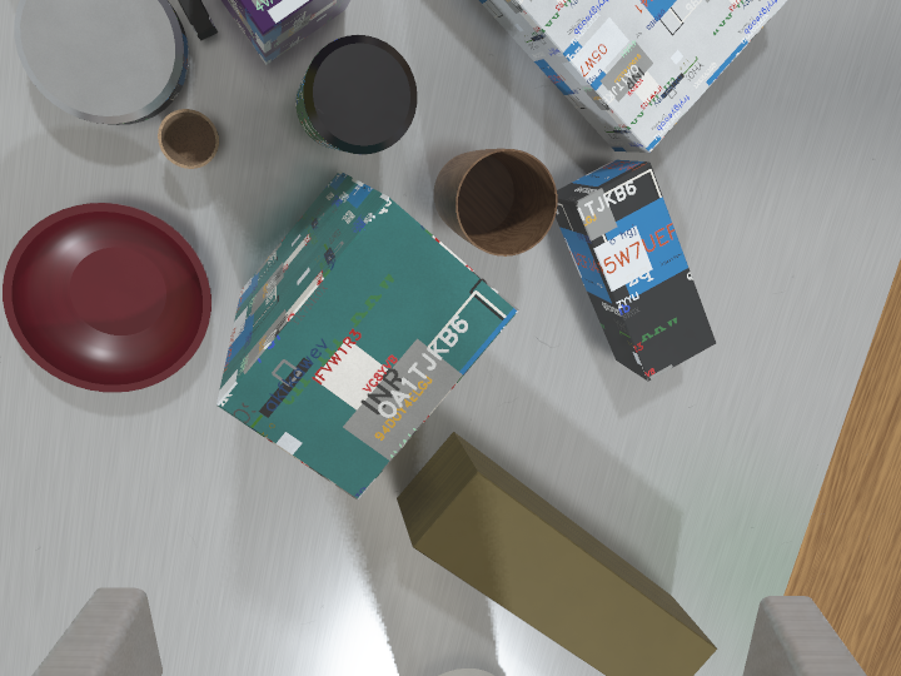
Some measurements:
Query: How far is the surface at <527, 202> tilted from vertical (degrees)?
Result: Around 3°.
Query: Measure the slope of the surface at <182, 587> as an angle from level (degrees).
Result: Around 0°.
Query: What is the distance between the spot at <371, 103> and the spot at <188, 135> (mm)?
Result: Around 163mm.
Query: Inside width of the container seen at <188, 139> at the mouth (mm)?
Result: Around 30mm.
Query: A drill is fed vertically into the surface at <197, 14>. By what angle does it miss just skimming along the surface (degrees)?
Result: Around 90°.
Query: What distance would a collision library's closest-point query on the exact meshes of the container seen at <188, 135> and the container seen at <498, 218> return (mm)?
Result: Around 134mm.
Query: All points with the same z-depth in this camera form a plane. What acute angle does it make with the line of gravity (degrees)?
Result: Around 70°.
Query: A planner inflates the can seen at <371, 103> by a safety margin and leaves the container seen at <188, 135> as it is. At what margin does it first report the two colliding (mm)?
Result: Around 47mm.
